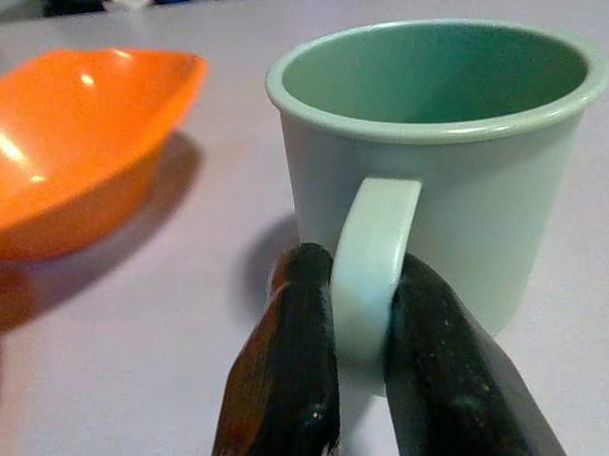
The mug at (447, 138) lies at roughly 8.6 cm from the camera.
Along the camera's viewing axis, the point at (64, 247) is 20.8 cm out.
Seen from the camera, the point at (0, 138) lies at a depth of 27.0 cm.
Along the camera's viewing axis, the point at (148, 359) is 15.8 cm out.
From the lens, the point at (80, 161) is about 27.0 cm away.
